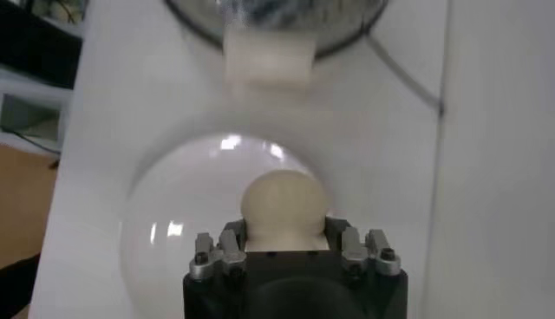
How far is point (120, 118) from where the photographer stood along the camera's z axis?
0.434 metres

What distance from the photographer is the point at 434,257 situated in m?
0.469

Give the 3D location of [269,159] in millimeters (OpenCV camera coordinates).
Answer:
(-16, -7, 437)

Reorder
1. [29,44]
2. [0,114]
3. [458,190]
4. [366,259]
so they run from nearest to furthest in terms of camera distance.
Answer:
[366,259]
[458,190]
[29,44]
[0,114]

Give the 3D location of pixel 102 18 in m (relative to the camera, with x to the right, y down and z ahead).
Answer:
(-0.276, -0.228, 0.440)

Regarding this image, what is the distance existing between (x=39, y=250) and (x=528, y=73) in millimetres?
1500

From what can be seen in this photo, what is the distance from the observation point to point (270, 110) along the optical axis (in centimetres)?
46.2

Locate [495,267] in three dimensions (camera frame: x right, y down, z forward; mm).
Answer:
(274, 130, 358)

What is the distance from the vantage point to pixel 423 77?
1.634ft

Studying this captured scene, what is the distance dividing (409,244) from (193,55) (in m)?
0.467

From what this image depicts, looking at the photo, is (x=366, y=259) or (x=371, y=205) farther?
(x=371, y=205)

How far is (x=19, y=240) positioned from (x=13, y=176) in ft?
0.811

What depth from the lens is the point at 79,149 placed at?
42.4 centimetres

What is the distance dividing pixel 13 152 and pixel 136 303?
3.618 ft

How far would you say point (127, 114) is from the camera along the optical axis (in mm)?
435

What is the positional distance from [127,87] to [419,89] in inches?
18.94

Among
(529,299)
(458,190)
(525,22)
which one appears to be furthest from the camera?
(458,190)

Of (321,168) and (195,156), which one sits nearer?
(195,156)

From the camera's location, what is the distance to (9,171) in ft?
3.573

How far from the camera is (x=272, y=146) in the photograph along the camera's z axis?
434 millimetres

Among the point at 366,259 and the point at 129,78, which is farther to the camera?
the point at 129,78

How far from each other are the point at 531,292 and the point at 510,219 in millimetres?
81

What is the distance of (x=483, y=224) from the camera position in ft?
1.259
